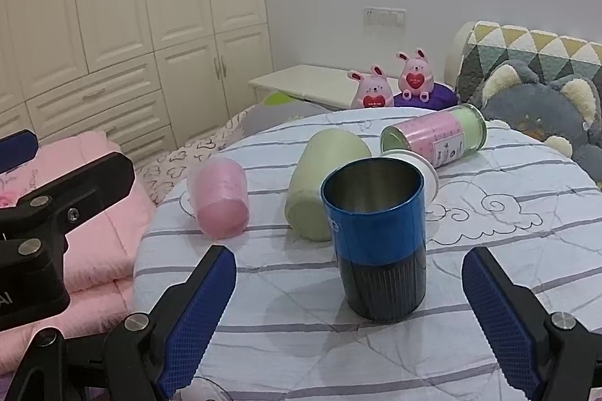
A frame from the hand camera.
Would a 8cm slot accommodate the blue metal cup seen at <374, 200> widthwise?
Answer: Yes.
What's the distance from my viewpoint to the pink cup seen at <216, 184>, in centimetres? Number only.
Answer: 32.9
